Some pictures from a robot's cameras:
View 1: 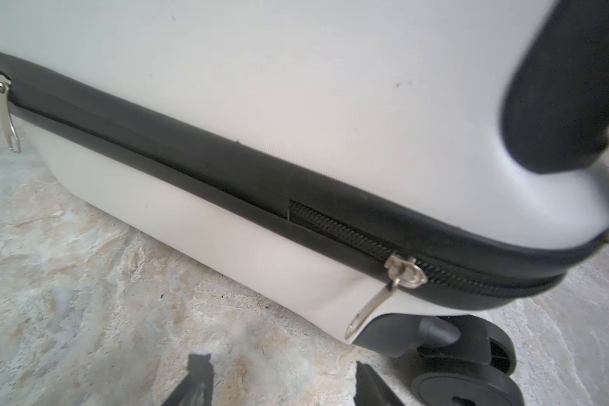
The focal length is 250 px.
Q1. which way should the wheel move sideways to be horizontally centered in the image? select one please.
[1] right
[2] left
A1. 2

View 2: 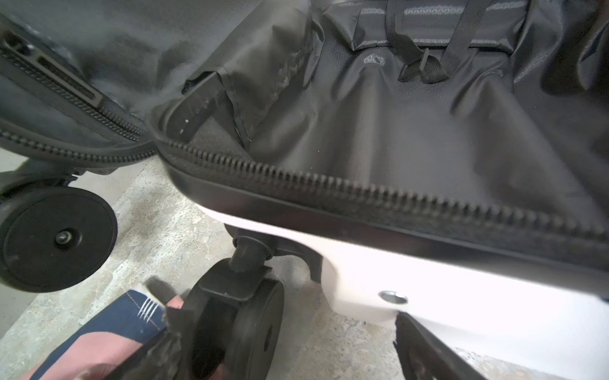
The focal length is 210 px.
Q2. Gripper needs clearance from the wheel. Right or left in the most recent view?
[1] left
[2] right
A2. 2

